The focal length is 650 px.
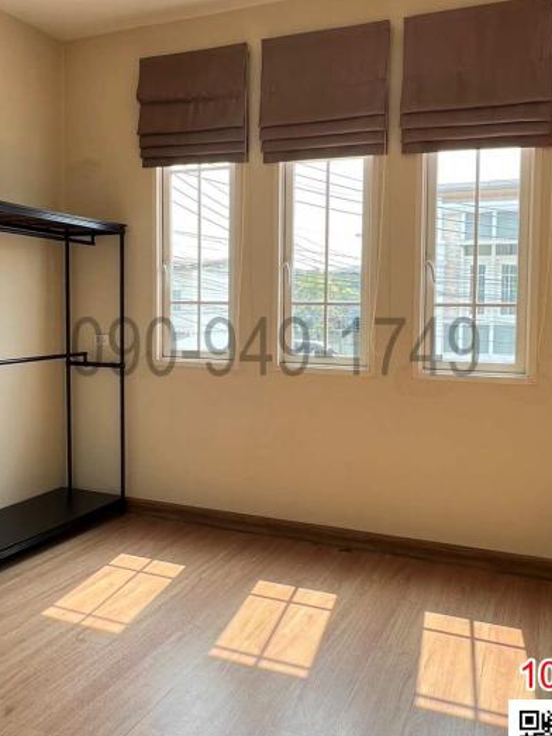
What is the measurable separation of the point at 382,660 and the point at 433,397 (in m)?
1.34

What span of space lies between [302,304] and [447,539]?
1429 millimetres

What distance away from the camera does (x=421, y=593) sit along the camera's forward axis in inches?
117

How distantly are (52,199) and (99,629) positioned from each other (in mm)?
2579

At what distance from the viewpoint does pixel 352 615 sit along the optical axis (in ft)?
9.04

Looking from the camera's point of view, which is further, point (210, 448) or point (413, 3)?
point (210, 448)

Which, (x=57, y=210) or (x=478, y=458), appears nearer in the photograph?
(x=478, y=458)

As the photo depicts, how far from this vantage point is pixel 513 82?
2.97 m

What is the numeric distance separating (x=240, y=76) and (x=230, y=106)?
0.53ft

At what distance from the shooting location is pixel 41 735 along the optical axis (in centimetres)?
199

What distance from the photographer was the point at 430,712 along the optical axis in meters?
2.12

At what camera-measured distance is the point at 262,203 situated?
3.56m

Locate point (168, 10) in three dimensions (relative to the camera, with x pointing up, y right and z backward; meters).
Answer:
(1.99, -0.60, -3.59)

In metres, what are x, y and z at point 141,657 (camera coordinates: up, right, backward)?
(-1.05, -0.49, -2.42)

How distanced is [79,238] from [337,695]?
2.93m

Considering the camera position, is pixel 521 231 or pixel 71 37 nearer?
pixel 521 231

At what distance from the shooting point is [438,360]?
3.30 meters

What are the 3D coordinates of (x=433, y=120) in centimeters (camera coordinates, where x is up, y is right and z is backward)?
(120, 76, -313)

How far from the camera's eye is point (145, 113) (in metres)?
3.75

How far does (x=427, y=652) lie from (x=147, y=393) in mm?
2193

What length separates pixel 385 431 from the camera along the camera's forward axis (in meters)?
3.41
